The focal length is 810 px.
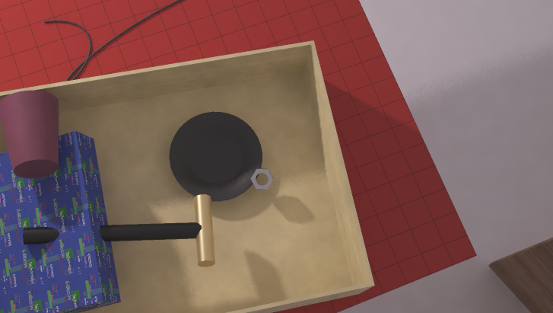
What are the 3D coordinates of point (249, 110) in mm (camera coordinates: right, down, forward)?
(-46, -78, 1383)

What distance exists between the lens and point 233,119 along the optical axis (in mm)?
1356

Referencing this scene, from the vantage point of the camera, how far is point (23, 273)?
1.20m

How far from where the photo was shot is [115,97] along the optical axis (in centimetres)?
133.4

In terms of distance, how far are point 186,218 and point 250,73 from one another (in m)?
0.27

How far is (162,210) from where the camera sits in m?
1.32

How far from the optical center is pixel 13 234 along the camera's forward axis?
1.21 m

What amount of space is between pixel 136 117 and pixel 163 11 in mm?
204

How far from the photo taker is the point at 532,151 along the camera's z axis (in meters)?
2.22

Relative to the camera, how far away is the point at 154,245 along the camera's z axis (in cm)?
130.3

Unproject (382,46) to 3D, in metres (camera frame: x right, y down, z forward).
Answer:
(0.297, -0.308, 2.259)

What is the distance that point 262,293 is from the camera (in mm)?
1301

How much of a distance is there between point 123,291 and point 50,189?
0.20 meters

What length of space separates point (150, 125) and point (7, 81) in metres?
0.25

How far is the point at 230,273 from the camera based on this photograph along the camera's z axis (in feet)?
4.28

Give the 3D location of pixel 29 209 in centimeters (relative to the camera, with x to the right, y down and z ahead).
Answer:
(-37.3, 7.9, 121.6)
